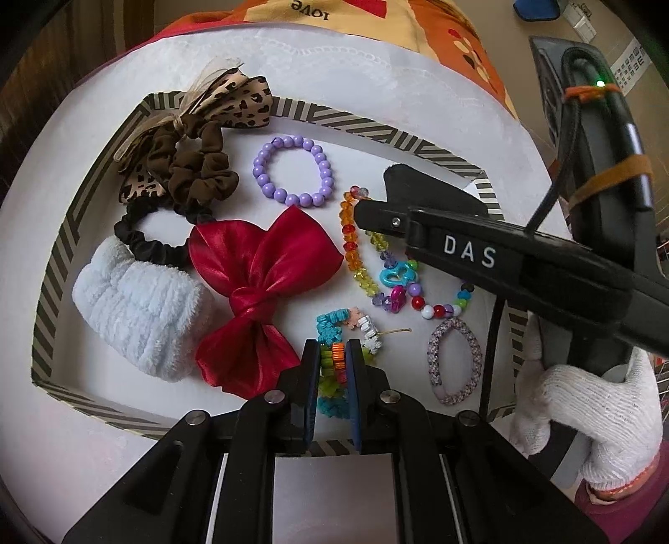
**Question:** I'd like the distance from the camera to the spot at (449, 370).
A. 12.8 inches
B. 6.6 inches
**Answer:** B

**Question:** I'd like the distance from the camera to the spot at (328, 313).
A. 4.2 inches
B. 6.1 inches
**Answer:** B

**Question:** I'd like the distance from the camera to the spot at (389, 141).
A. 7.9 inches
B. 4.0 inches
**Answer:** A

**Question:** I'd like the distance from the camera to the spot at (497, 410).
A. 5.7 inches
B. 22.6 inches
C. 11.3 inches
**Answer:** A

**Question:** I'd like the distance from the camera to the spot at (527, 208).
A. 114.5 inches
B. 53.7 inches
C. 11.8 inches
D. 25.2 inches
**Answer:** C

